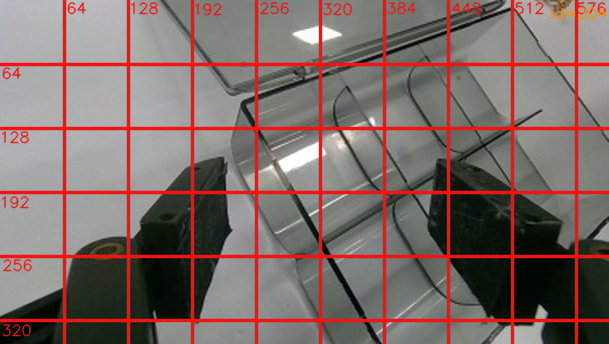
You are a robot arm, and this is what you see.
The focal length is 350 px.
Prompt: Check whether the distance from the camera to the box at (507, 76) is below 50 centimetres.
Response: yes

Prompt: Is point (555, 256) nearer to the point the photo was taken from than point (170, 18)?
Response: yes

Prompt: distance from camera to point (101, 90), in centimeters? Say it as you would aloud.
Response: fifteen centimetres

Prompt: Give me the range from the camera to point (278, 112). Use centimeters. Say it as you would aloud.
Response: sixteen centimetres

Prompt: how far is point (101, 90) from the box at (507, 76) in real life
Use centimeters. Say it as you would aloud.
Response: twenty-three centimetres

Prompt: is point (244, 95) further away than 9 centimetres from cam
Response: yes

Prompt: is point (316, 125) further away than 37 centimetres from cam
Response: no

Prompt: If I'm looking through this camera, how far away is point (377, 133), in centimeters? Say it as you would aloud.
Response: nineteen centimetres

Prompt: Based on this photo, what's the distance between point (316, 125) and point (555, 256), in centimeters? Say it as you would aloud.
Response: twelve centimetres

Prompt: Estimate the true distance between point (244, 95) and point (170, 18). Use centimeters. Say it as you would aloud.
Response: five centimetres

